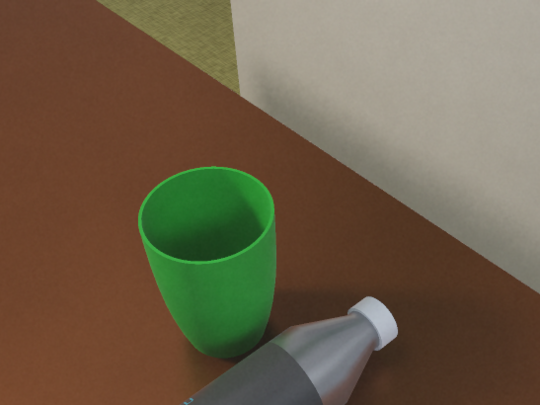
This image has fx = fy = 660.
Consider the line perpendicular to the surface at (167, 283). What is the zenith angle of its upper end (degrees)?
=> 88
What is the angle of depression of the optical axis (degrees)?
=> 45
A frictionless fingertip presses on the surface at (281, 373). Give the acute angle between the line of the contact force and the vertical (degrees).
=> 8
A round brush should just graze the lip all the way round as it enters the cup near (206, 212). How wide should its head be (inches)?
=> 2.7
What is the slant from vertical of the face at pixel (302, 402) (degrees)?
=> 42
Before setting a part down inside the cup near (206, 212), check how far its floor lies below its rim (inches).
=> 4.0
